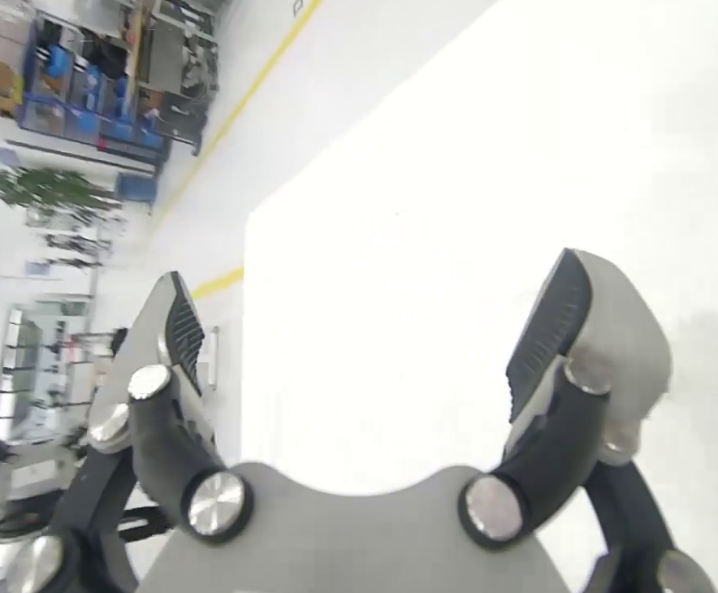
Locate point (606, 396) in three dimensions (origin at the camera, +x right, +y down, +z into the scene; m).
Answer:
(0.050, 0.019, 0.076)

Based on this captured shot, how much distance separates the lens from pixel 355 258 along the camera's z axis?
21.01 inches

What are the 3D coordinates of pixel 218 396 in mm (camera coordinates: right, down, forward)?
(-1076, 741, 2901)

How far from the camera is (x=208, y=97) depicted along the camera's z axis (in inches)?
139.11

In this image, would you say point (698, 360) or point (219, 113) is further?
point (219, 113)

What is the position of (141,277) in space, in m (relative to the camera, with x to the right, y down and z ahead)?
(-3.137, -0.316, 5.210)

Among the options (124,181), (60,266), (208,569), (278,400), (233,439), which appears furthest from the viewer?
(60,266)

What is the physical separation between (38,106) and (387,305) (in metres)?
5.13

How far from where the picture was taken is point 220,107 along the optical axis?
3279mm

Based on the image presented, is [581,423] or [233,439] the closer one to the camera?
[581,423]

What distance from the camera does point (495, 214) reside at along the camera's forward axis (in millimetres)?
354

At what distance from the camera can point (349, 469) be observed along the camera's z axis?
52.9cm

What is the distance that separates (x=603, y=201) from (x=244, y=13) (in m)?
3.77

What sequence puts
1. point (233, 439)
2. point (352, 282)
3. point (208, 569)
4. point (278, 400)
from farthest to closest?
point (233, 439)
point (278, 400)
point (352, 282)
point (208, 569)

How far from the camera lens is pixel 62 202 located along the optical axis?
4.95 m

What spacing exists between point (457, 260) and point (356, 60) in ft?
5.62

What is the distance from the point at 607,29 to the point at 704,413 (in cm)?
29.6

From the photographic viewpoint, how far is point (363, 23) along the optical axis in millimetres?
1614

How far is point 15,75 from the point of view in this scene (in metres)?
3.39

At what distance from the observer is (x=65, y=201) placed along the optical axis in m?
4.93

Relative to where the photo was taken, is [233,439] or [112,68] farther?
[112,68]

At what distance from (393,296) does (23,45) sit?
519.8cm

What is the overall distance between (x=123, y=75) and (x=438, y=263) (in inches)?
188.27
